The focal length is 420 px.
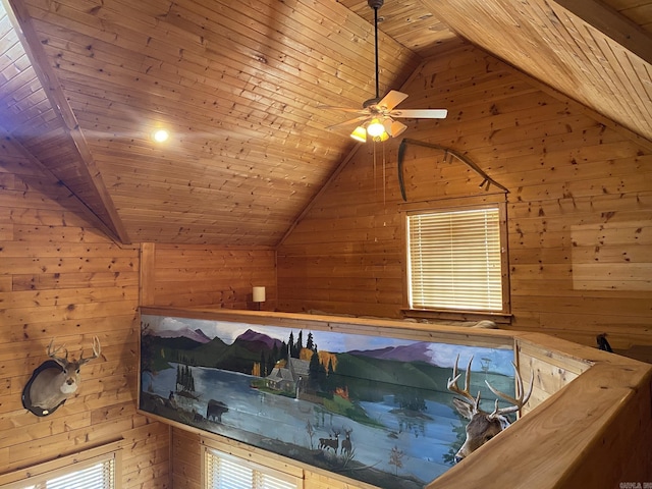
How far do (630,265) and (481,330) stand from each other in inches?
88.8

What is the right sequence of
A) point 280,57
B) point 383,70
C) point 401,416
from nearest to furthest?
point 401,416
point 280,57
point 383,70

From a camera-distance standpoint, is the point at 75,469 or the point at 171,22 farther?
the point at 75,469

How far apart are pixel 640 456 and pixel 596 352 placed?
0.83m

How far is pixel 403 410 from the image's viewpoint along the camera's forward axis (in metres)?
3.01

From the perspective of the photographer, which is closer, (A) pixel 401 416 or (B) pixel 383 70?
(A) pixel 401 416

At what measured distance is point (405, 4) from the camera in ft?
12.6

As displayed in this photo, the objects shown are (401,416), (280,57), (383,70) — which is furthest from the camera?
(383,70)

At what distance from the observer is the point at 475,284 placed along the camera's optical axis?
482 cm

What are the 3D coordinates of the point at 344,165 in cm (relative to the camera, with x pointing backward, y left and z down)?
(-602, -27, -114)

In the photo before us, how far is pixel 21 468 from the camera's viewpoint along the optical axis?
168 inches

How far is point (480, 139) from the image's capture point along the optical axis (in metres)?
4.83

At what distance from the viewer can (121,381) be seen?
509 cm

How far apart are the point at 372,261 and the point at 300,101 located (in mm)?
2302

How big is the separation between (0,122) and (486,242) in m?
5.28

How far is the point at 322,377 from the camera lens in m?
3.44

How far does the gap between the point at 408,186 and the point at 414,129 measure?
735 millimetres

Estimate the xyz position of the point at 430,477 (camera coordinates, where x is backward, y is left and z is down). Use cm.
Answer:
(-288, -72, 161)

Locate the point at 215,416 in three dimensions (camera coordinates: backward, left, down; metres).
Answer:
(-4.31, 1.15, 1.78)

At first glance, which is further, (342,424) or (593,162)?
(593,162)

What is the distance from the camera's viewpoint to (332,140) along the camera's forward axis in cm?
552

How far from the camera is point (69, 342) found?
463 centimetres

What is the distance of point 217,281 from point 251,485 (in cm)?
267
